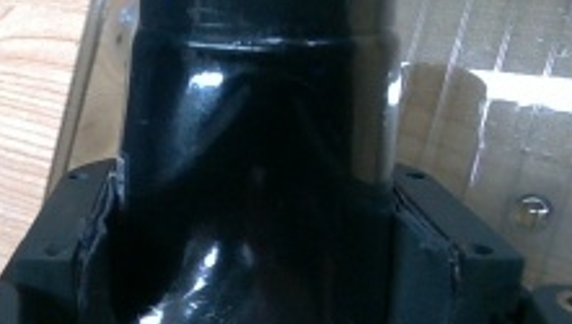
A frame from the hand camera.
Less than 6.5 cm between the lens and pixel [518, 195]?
no
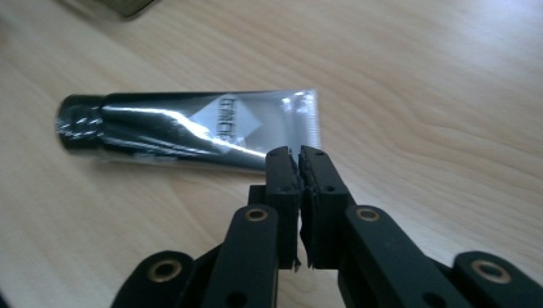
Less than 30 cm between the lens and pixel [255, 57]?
yes
